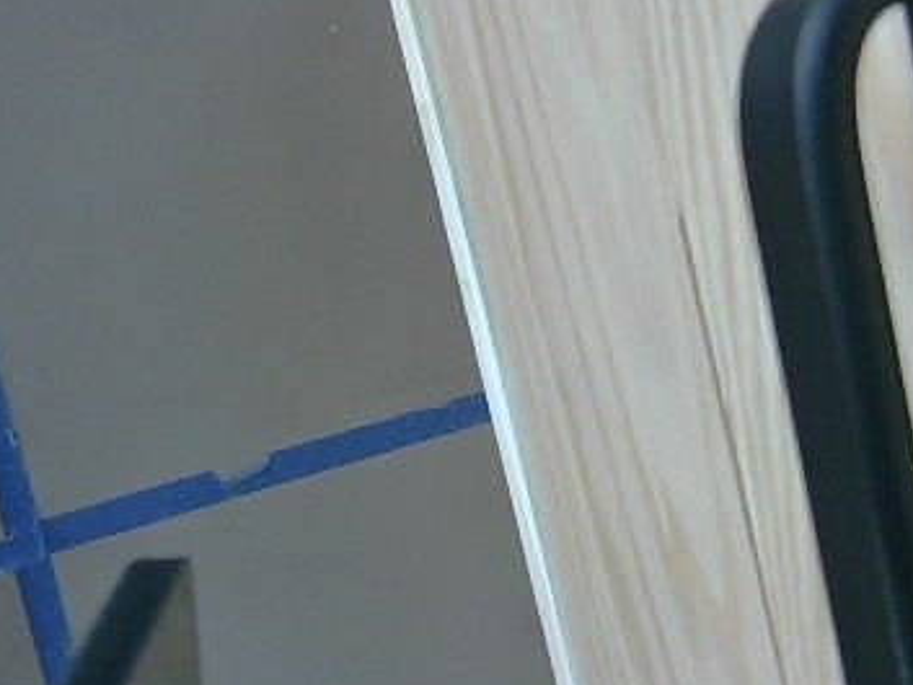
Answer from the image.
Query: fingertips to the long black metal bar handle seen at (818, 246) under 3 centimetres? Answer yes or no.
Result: no
